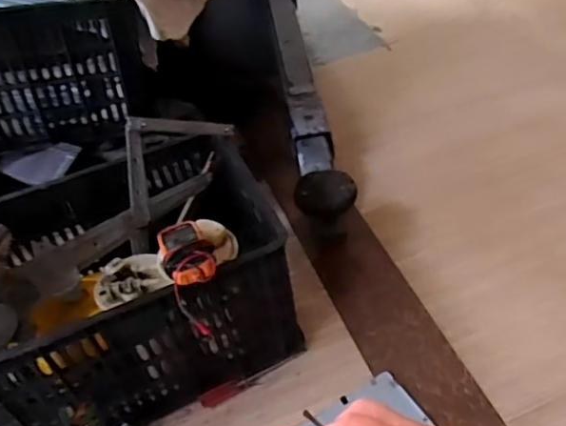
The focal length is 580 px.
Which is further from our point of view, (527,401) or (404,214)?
(404,214)

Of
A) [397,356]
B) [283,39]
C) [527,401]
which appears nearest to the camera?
[527,401]

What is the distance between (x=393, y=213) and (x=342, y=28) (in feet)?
3.316

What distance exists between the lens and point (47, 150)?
1230 mm

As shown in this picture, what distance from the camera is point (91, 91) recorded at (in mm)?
1207

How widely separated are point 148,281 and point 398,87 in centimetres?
110.8

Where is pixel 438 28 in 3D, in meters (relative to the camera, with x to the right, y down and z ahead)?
(0.534, -0.635, 1.962)

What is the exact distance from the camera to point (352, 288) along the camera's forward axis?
1178 millimetres

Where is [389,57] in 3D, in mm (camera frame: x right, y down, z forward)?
(342, -495, 1837)

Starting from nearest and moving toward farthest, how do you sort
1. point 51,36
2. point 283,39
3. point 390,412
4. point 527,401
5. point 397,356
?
point 390,412, point 527,401, point 397,356, point 51,36, point 283,39

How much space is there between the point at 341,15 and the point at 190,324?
153.2 centimetres

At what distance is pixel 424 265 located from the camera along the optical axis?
1130 millimetres

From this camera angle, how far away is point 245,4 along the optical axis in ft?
6.062

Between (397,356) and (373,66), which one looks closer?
(397,356)

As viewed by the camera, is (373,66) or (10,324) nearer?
(10,324)

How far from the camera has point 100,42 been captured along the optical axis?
3.762 feet

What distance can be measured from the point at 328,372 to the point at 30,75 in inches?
30.86

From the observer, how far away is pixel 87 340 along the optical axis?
84.5cm

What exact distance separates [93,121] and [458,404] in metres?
0.899

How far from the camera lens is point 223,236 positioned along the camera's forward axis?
3.032ft

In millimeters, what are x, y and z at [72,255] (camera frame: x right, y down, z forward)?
(-325, 67, 943)

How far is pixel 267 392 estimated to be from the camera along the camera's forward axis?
100.6cm

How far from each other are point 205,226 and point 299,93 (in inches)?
26.15
